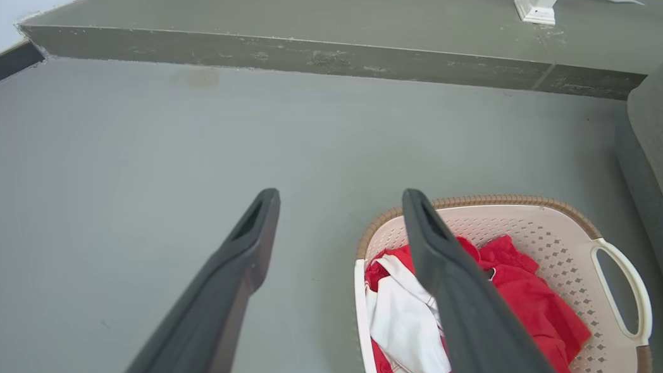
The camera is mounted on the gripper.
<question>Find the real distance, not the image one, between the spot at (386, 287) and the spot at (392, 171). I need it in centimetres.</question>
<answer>20.7 cm</answer>
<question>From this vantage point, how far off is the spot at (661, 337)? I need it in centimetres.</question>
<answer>42.2 cm</answer>
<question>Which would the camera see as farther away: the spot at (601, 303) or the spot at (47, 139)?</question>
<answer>the spot at (47, 139)</answer>
